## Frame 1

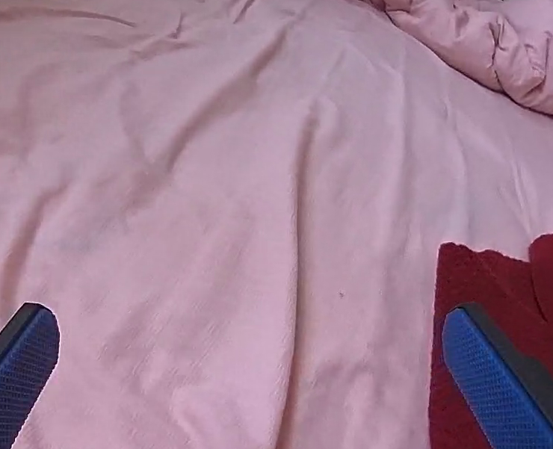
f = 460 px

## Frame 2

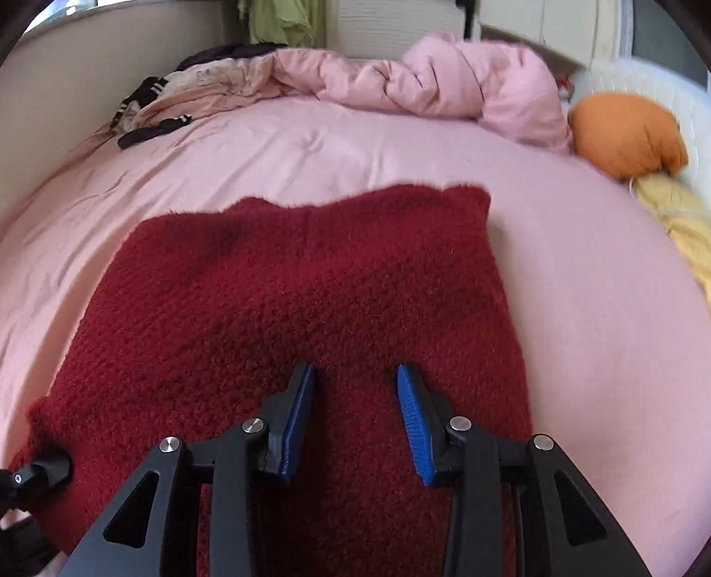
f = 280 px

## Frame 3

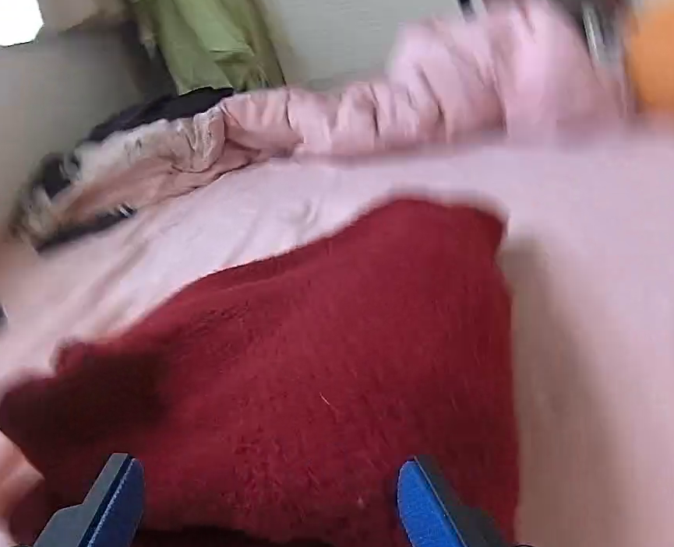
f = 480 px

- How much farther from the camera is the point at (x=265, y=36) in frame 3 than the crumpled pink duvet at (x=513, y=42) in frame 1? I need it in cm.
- 75.1 cm
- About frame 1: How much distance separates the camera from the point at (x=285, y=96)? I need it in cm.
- 46.5 cm
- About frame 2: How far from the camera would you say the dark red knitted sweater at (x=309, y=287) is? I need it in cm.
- 12.7 cm
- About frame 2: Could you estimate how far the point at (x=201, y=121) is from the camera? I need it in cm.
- 54.5 cm
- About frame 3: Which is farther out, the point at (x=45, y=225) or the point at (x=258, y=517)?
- the point at (x=45, y=225)
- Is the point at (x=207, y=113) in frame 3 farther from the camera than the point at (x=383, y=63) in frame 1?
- yes
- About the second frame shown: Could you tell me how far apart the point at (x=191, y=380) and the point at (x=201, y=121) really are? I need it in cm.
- 71.3 cm
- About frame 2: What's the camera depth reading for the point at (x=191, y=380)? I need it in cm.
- 9.8 cm
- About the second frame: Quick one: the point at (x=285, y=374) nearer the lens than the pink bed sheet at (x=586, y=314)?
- yes
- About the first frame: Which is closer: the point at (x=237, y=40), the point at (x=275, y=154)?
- the point at (x=275, y=154)
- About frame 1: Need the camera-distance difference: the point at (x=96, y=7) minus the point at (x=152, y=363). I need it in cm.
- 26.9 cm
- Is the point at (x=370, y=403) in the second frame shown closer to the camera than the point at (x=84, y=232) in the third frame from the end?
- yes
